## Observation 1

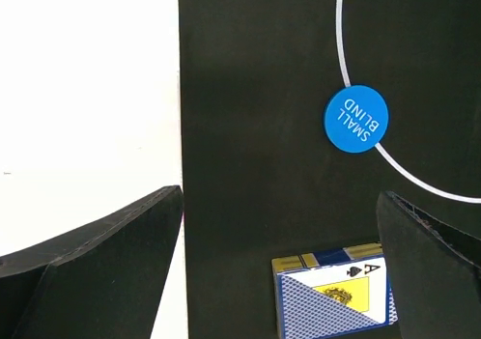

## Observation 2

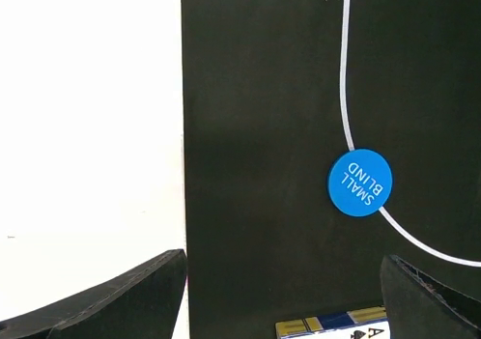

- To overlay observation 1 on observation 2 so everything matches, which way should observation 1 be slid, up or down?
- Down
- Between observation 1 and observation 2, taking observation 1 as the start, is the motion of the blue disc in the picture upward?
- No
